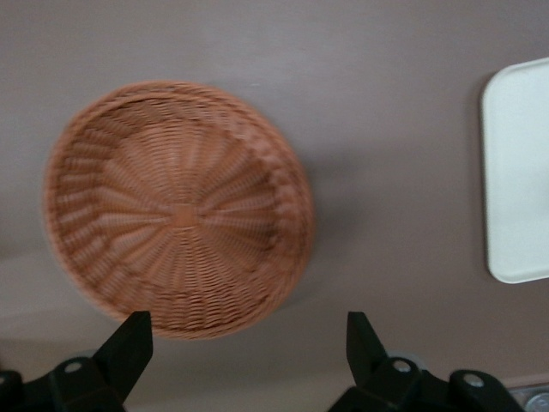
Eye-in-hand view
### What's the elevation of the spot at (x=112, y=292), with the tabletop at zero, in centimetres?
4 cm.

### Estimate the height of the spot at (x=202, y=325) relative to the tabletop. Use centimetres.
4 cm.

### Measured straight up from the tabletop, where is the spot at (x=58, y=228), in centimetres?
5 cm.

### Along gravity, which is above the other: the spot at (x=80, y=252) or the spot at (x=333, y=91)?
The spot at (x=80, y=252).

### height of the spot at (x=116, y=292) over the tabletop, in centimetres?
4 cm.

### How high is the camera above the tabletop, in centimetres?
40 cm.

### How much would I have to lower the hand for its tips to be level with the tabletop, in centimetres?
25 cm.

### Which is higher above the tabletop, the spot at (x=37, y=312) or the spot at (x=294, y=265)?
The spot at (x=294, y=265).

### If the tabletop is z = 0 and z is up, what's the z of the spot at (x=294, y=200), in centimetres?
4 cm.

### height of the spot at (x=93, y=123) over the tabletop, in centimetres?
5 cm.

